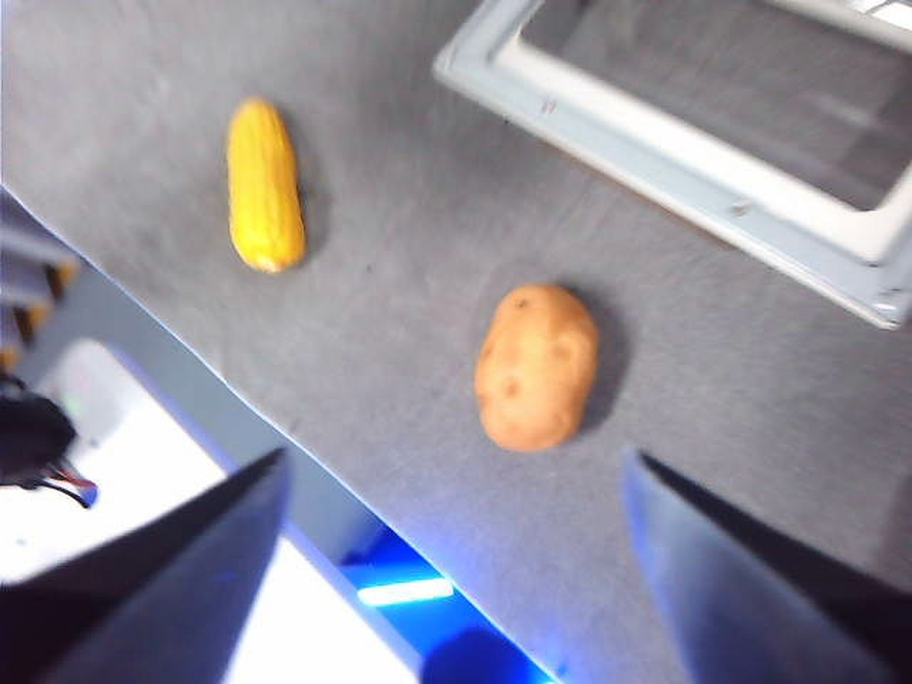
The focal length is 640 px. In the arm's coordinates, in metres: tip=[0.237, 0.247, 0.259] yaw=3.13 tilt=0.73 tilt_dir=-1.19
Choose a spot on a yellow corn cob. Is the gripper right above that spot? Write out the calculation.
Yellow corn cob: at (265, 184)
Spot straight below the gripper: (603, 509)
Offset right in the picture ~ -0.213 m
Offset up in the picture ~ 0.213 m
Picture right, in the arm's axes = (cos(yaw), sin(yaw)) = (cos(3.13), sin(3.13)) = (-1.000, 0.012)
Picture up, in the arm's axes = (-sin(yaw), cos(yaw)) = (-0.012, -1.000)
Move = offset right * picture right + offset up * picture up = -0.213 * (-1.000, 0.012) + 0.213 * (-0.012, -1.000) = (0.210, -0.216) m
New position = tip + move = (0.237, 0.247) + (0.210, -0.216) = (0.447, 0.031) m
Length of the move = sqrt(0.210**2 + (-0.216)**2) = 0.301 m
Lined up (within 0.02 m)? 0.301 >= 0.02, so no
